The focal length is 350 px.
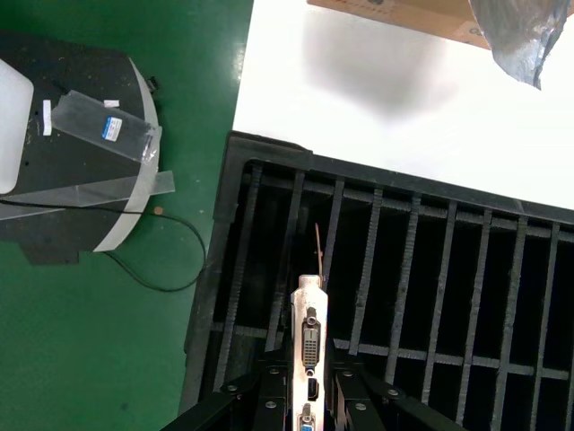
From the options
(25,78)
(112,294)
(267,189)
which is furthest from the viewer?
(112,294)

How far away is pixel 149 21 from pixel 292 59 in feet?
2.898

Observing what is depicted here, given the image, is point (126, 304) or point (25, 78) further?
point (126, 304)

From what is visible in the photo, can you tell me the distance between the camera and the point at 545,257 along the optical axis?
36.6cm

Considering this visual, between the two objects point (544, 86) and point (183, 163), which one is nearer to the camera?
point (544, 86)

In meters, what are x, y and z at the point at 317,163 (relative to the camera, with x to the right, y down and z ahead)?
(0.025, -0.048, 0.312)

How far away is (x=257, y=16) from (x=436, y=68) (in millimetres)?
255

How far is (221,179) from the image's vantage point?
0.304 metres

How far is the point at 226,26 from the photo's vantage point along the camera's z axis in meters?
1.136

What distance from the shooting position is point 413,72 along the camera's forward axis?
48.4cm

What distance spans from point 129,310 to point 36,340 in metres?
0.282

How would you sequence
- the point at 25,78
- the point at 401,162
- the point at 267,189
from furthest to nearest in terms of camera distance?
the point at 25,78, the point at 401,162, the point at 267,189

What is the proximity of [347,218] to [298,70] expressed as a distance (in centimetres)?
22.2

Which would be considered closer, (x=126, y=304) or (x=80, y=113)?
(x=80, y=113)

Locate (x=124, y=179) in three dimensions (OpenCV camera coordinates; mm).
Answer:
(-402, -94, 854)

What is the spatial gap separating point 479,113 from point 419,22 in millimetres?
150

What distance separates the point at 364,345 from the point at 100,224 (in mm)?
740

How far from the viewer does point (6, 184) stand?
2.588 feet

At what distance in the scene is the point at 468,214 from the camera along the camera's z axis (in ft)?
1.155

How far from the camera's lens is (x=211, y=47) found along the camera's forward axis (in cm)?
112.8

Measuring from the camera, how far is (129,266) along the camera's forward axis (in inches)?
42.63

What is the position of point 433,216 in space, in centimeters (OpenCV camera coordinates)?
(14.3, -0.1, 34.7)

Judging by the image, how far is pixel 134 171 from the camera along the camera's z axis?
33.75 inches
